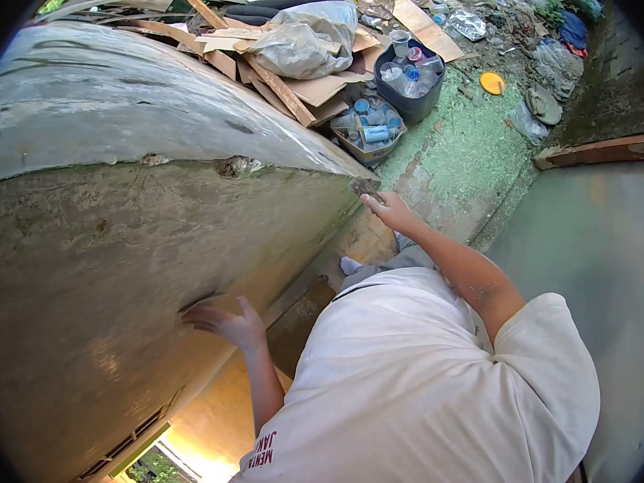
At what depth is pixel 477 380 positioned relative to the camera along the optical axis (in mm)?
147

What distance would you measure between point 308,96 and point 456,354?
973 millimetres

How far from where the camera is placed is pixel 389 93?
3.245ft

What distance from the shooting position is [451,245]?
0.393m

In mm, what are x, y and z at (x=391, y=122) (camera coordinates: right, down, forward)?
(326, -569, 1043)

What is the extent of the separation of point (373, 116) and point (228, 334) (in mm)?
1094

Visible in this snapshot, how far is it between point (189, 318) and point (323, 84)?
96.5cm

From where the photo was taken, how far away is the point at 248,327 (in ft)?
1.407

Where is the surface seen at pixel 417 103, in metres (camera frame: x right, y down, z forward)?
(0.441, -0.647, 0.960)

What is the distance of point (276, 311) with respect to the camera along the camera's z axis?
6.787 feet

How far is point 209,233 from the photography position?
26.7cm

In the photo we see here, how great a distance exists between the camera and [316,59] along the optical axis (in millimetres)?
777

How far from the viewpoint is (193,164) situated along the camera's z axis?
0.537 ft

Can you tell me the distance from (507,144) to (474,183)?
12.61 inches

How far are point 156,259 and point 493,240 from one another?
4.559 ft

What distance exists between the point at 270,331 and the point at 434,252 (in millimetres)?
1119

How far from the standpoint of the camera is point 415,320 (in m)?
0.299

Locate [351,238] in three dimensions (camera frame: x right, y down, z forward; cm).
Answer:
(16.7, -1.7, 141.6)
